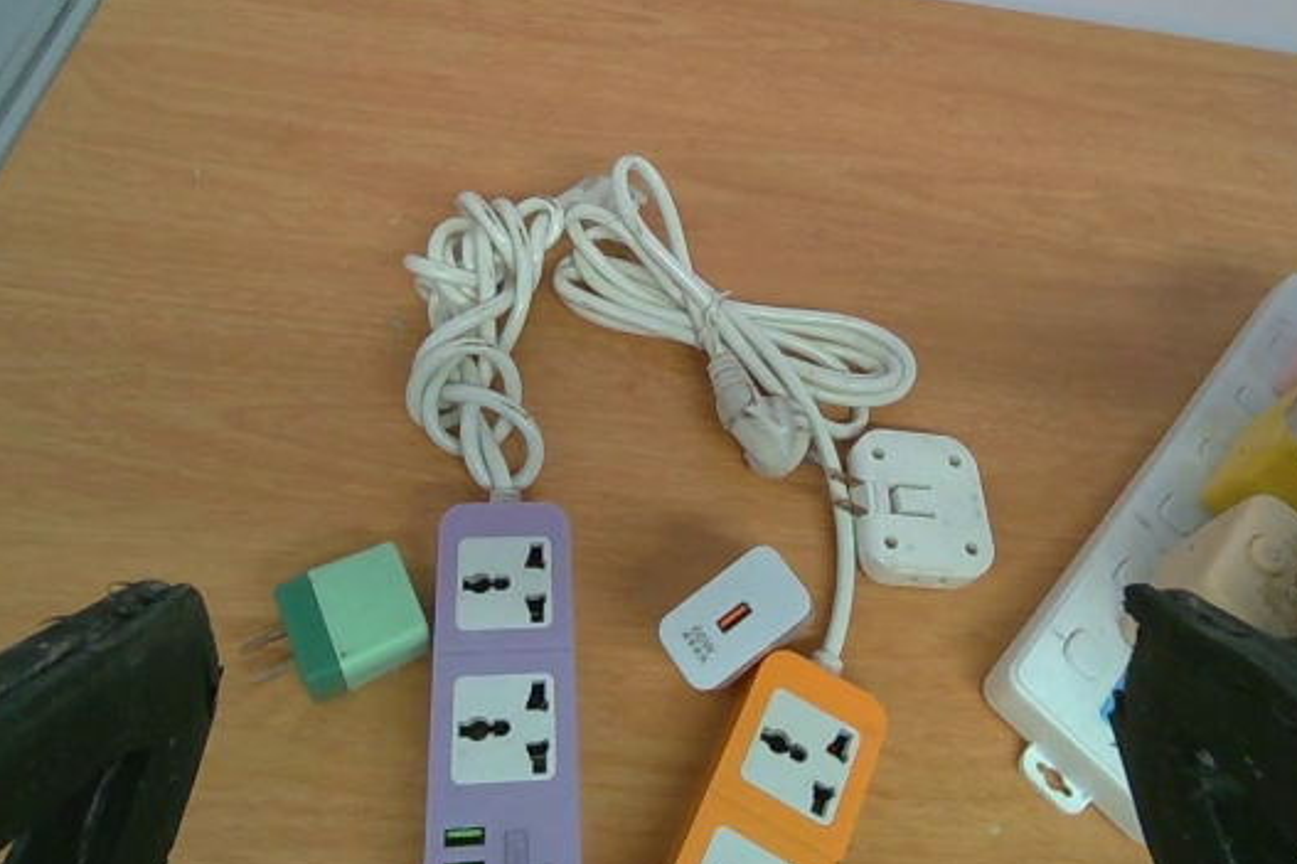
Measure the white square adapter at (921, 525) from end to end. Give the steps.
Physical size ≈ 6.6 cm
Edges: (921, 434), (921, 587)
Size in the image = 587 - 434 = 153 px
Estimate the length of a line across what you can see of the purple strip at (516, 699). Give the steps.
Physical size ≈ 4.9 cm
Edges: (431, 699), (577, 699)
Size in the image = 577 - 431 = 146 px
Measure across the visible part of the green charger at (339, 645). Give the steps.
Physical size ≈ 4.4 cm
Edges: (310, 572), (357, 688)
Size in the image = sqrt((357 - 310)^2 + (688 - 572)^2) = 125 px
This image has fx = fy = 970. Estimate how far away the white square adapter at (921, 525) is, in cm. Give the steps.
Depth = focal length * physical size / size in the image = 970 * 6.6 / 153 = 41.8 cm
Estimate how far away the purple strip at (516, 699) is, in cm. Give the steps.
Depth = focal length * physical size / size in the image = 970 * 4.9 / 146 = 32.6 cm
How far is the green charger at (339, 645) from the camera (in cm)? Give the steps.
Depth = focal length * physical size / size in the image = 970 * 4.4 / 125 = 34.1 cm
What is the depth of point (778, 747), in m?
0.331
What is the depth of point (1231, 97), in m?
0.628
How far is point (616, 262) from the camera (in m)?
0.450
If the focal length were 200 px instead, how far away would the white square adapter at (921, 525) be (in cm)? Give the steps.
Depth = focal length * physical size / size in the image = 200 * 6.6 / 153 = 8.6 cm
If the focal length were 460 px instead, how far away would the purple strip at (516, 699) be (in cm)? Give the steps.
Depth = focal length * physical size / size in the image = 460 * 4.9 / 146 = 15.4 cm
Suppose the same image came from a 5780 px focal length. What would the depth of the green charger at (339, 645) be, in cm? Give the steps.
Depth = focal length * physical size / size in the image = 5780 * 4.4 / 125 = 203.5 cm
